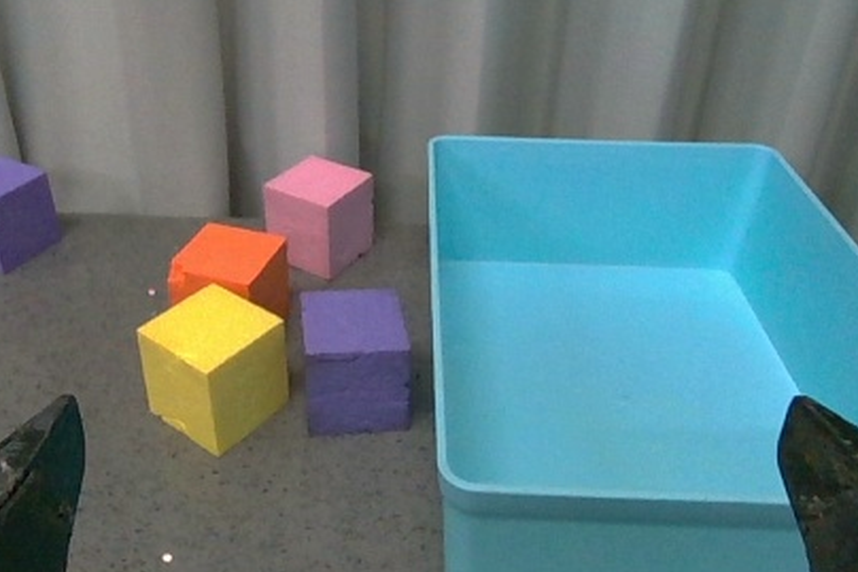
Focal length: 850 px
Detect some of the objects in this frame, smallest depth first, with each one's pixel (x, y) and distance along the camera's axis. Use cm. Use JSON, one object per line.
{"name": "yellow cube", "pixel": [213, 364], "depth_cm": 44.1}
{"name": "purple cube", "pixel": [355, 341], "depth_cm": 45.9}
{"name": "orange cube", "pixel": [251, 264], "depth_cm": 53.1}
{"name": "pink cube", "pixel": [323, 209], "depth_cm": 60.5}

